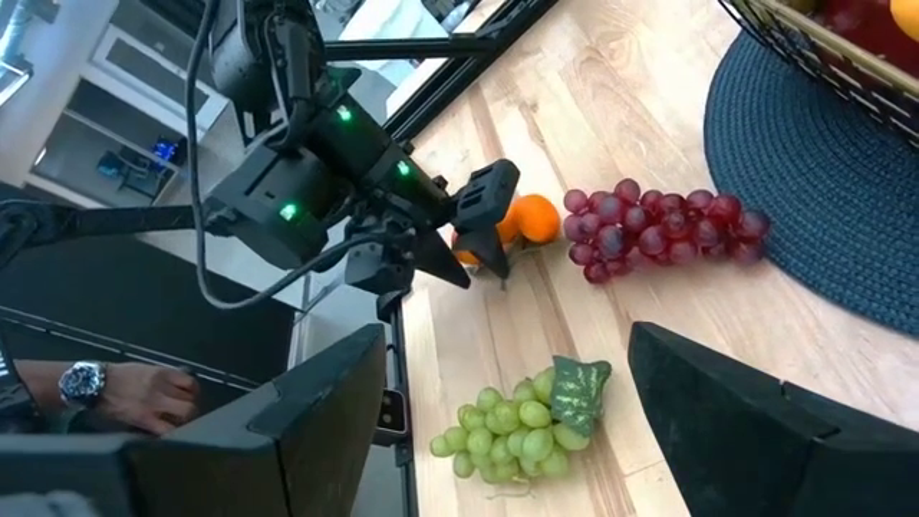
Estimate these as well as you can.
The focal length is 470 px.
How far should you strafe to line up with the green fruit at (x=572, y=443) in inches?
right by 2.3
What is the depth gap between the gripper fingertips and the green fruit at (x=572, y=443), along the approach direction only in inches? Just the number.
5.4
